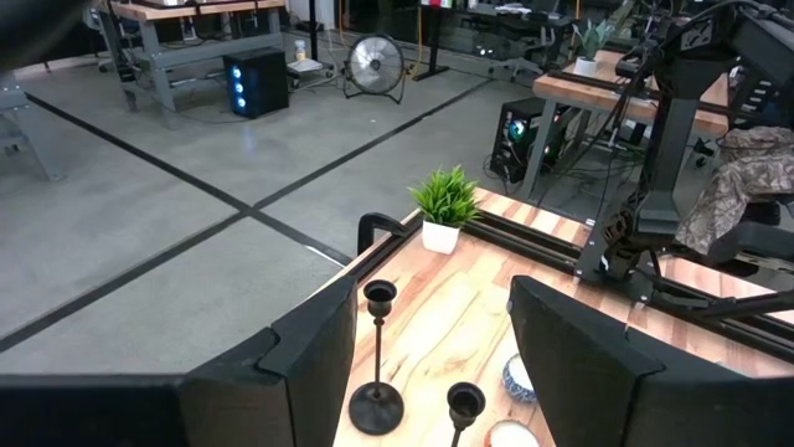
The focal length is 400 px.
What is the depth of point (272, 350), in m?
0.066
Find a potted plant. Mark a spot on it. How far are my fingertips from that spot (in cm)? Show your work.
Where the fingertips would meet: at (437, 297), depth ≈ 11.0 cm
Potted plant: at (444, 193), depth ≈ 73.2 cm
Forward = object depth - fingertip depth = 73.2 - 11.0 = 62.2 cm
Right of the fingertips ≈ 7.1 cm
Down from the fingertips ≈ -8.1 cm
Distance = √(forward² + right² + down²) = √(62.2² + 7.1² + (-8.1)²) = 63.1 cm
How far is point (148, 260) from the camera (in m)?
2.043
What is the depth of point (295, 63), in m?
4.802
